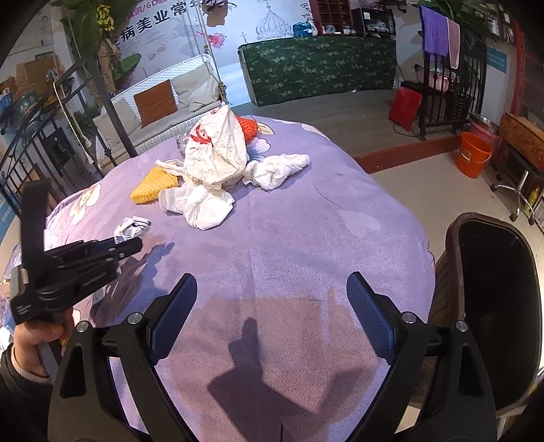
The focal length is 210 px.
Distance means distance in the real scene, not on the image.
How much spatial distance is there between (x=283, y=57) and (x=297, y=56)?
144 mm

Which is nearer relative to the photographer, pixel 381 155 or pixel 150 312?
pixel 150 312

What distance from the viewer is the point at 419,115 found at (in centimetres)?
112.4

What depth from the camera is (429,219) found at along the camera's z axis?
2.849ft

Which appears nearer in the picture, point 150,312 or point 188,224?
point 150,312

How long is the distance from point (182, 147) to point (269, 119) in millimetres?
186

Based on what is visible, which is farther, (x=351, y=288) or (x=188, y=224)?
(x=188, y=224)

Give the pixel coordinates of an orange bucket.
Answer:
(474, 153)

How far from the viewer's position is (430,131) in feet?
3.79

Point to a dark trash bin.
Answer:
(493,295)

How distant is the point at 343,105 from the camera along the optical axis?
5.498 feet

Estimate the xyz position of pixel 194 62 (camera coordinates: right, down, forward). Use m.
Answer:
(-0.657, -1.330, 1.295)

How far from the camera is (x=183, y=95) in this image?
4.578 ft

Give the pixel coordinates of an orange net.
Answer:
(250,127)

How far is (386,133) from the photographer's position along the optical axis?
1.23m

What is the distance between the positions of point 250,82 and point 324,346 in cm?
227.2

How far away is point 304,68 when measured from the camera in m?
1.75

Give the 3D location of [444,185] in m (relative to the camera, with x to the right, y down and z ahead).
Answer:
(1.098, -0.225, 0.991)

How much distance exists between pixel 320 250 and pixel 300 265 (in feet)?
0.07

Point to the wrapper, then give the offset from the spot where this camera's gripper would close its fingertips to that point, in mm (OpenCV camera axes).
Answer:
(131,228), offset (-169, -26, 78)

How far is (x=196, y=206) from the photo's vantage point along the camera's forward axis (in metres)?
0.28
